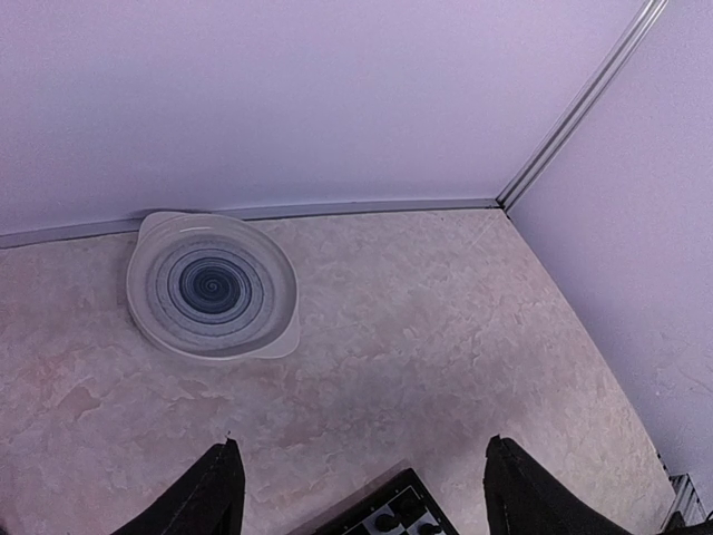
Q: Work out how far the point at (149,259) is from the camera's viewpoint. [mm]
A: 385
Q: Is the gap between the camera and the point at (548,356) smaller than 300 millimeters? Answer yes or no.
A: No.
Q: Does the point at (343,42) appear deeper in the image than the point at (563,402)? Answer yes or no.
A: No.
Q: Which has the lower depth value, the point at (218,362) or the point at (420,127)?
A: point at (218,362)
Q: Roughly how far is the point at (149,259) from the point at (516,26) in the actual scene? [mm]
A: 557
Q: How far is the point at (516,26) from me, looking through this camera? [mm]
A: 448
